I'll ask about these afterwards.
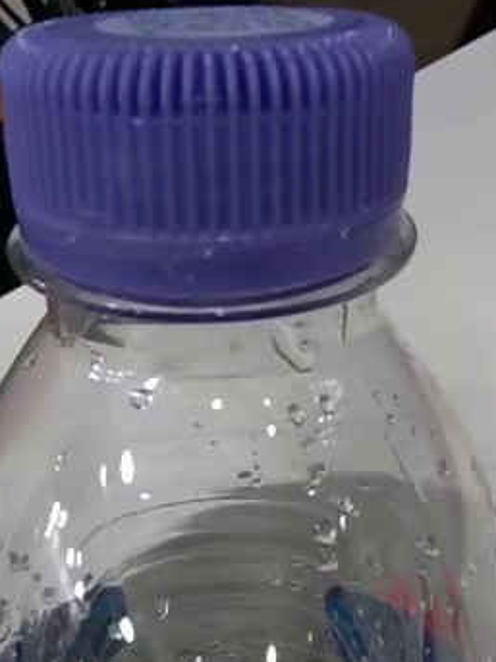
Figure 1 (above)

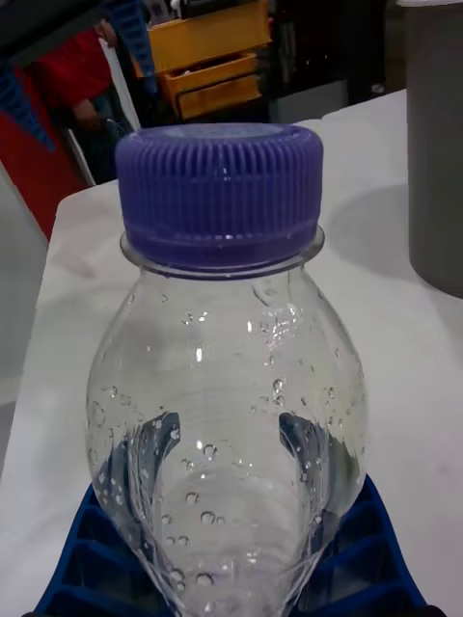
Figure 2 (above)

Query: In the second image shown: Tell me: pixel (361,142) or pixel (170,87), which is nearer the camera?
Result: Pixel (361,142).
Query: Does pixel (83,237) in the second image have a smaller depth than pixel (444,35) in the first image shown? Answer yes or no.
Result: Yes.
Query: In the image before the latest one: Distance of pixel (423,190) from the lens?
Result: Approximately 78.4 centimetres.
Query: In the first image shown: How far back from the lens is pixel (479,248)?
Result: Approximately 71.2 centimetres.
